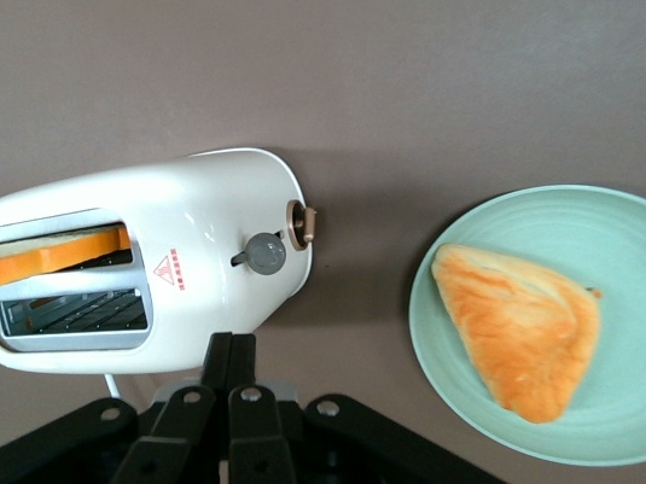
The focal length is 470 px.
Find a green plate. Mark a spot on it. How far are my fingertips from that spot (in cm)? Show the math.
Where the fingertips would meet: at (238, 355), depth ≈ 15.5 cm
Green plate: at (585, 231), depth ≈ 31.7 cm
Forward = object depth − fingertip depth = 31.7 − 15.5 = 16.2 cm
Right of the fingertips ≈ 22.8 cm
Down from the fingertips ≈ -2.9 cm
Total distance = √(forward² + right² + down²) = √(16.2² + 22.8² + (-2.9)²) = 28.1 cm
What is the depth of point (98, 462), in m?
0.079
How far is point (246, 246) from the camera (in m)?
0.274
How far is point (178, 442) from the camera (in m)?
0.089
